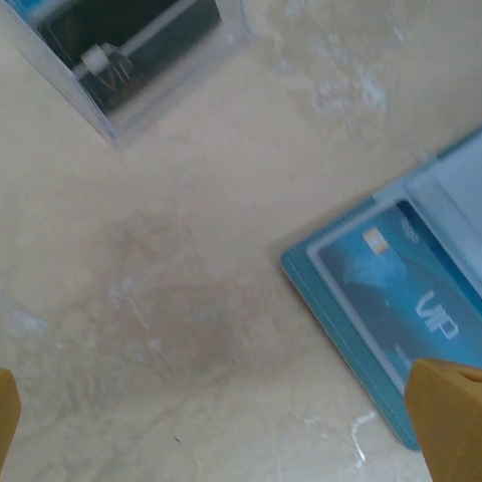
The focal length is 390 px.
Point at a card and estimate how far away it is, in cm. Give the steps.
Location: (407, 298)
Edges: (362, 337), (458, 269)
Size in pixels = √((458 − 362)² + (337 − 269)²) = 118 px
Actual size ≈ 5.6 cm
Distance = focal length × actual size / size in pixels = 390 × 5.6 / 118 = 18.5 cm
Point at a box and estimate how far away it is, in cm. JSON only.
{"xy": [117, 55], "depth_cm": 19.5}
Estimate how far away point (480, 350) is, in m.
0.173
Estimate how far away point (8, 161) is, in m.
0.220
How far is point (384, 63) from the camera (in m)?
0.222
